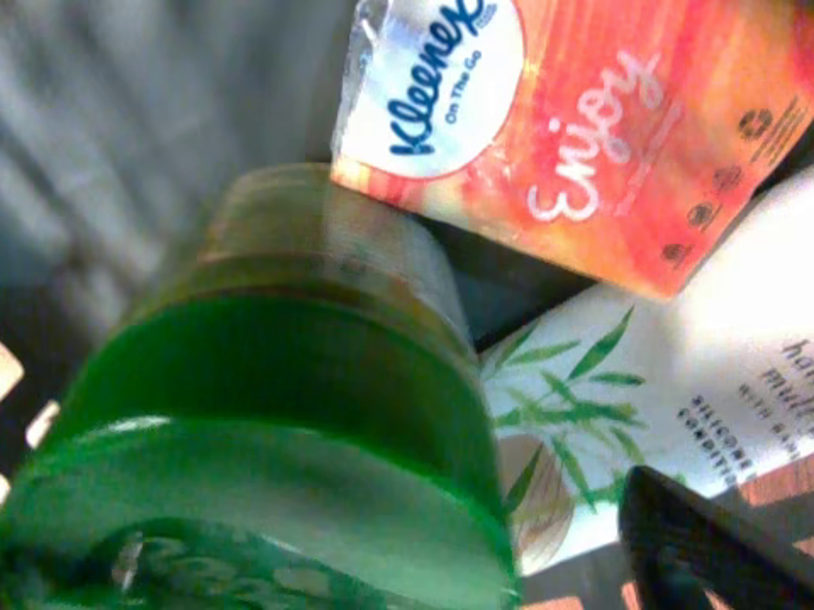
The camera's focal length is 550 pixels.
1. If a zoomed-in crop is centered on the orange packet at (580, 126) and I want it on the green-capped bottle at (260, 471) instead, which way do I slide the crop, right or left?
Left.
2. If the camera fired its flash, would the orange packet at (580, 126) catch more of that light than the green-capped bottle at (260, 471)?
No.
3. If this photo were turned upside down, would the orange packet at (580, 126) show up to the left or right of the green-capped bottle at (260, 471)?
Left.
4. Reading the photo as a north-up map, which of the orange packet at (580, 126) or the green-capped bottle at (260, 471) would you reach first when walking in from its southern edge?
The green-capped bottle.
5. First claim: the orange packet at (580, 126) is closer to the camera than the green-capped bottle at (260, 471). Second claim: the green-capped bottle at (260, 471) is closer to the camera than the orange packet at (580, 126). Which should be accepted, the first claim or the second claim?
The second claim.
